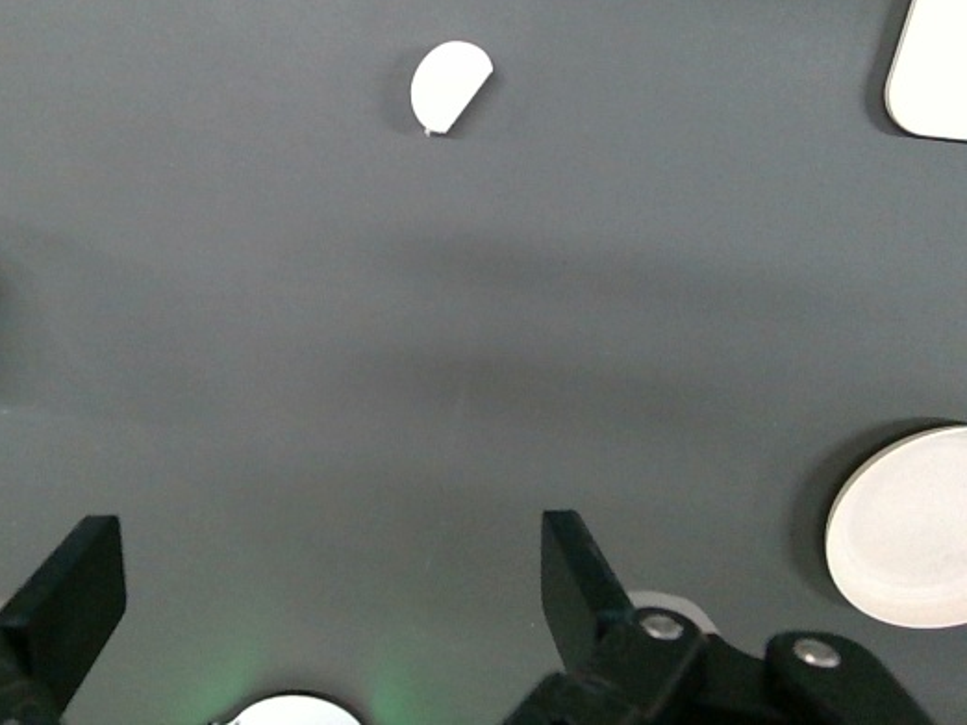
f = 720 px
Find the distance between the plate at pixel (901,533) and the camera. Measure in cm. Digits only.
60.7

Please, the length of the bun at pixel (449,86)? Measure in cm. Digits only.
6.5

Width of the bun at pixel (449,86) please. Measure in cm. Digits only.
4.5

what depth is the bun at pixel (449,86) at
Measure in cm. Digits only.
49.3

